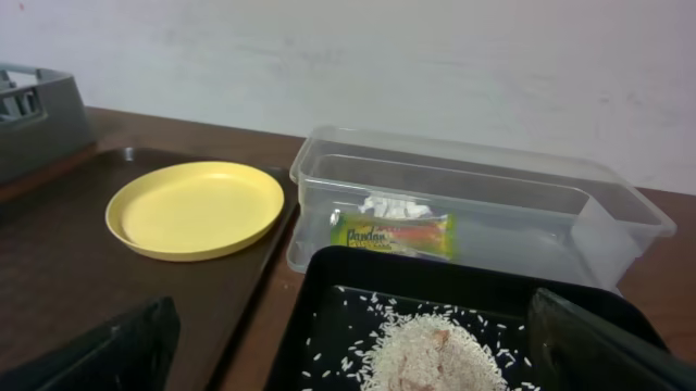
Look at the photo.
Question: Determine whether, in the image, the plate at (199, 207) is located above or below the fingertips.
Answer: In the image, the plate at (199, 207) is above the fingertips.

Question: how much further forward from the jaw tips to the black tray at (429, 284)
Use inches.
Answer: That'd be 7 in.

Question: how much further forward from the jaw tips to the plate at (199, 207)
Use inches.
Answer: That'd be 11 in.

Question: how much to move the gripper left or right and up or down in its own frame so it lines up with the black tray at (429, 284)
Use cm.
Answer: It's 7 cm right and 13 cm down in the gripper's frame.

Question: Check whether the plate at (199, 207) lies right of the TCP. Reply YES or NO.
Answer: NO

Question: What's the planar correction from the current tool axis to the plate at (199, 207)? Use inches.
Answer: The sideways and vertical offset from the gripper's axis to the plate at (199, 207) is 7 in left and 4 in down.

